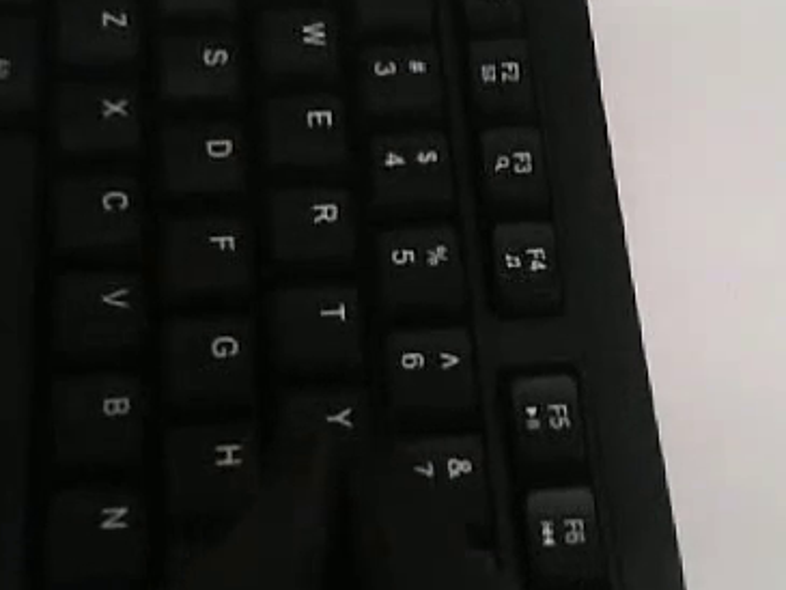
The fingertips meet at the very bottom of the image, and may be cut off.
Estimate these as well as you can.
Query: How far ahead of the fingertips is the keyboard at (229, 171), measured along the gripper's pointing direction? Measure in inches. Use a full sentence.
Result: Along the tool axis, the keyboard at (229, 171) sits beyond the tool tip by 3.4 inches.
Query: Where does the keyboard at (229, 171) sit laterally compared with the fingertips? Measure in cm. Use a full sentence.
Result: To line the gripper up with the keyboard at (229, 171), it needs to move 1.8 centimetres to the left.
